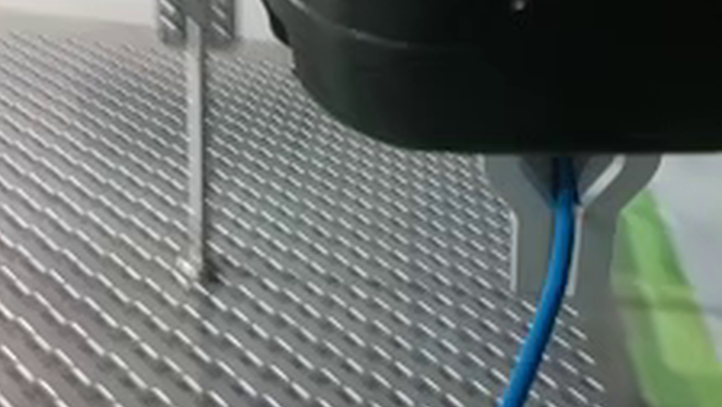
The surface at (139, 184) — depth? Use a full sentence.
The surface at (139, 184) appears at a camera distance of 541 millimeters.
Tell me the distance from the viewpoint to the surface at (675, 344). Use a full sentence.
In camera coordinates, the surface at (675, 344) has a depth of 429 millimeters.
For this image, is the camera closer to the surface at (181, 257) or not, when compared with the surface at (1, 40)? Write 1 for yes and 0 for no.
1
Estimate the real-world distance between the surface at (688, 174) and the surface at (181, 257). Use a full sentence.
A straight line from the surface at (688, 174) to the surface at (181, 257) would be 351 millimeters long.
The surface at (386, 229) further away than the surface at (688, 174)? Write 1 for yes and 0 for no.
0
From the camera, how far is the surface at (110, 257)? Use a full sentence.
From the viewpoint of this photo, the surface at (110, 257) is 464 millimeters away.
Can you measure the surface at (139, 184) to the surface at (1, 40)? Use a full sentence.
The distance from the surface at (139, 184) to the surface at (1, 40) is 271 millimeters.
How much distance lies between the surface at (110, 257) and the surface at (386, 229), point to point? Use a full sentence.
The real-world distance between the surface at (110, 257) and the surface at (386, 229) is approximately 137 millimeters.
